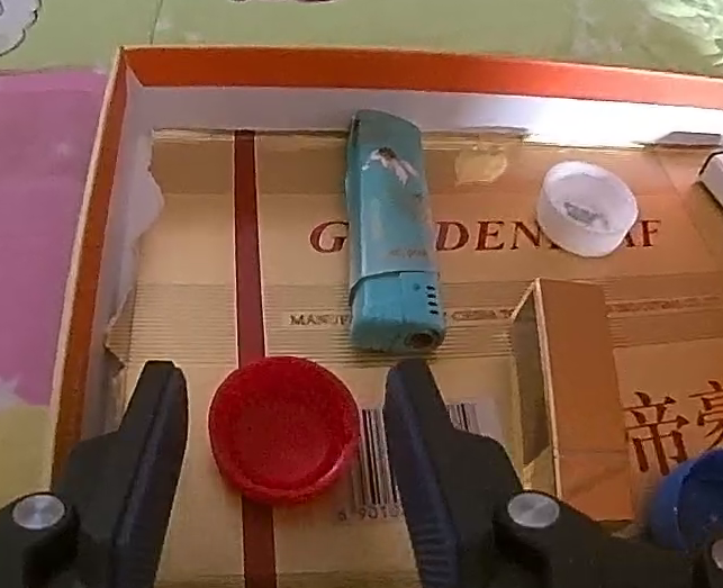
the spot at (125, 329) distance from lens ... 158 mm
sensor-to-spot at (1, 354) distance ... 153 mm
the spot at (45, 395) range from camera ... 150 mm
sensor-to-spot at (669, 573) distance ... 78 mm
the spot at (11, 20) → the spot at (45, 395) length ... 170 mm
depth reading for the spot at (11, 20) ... 234 mm
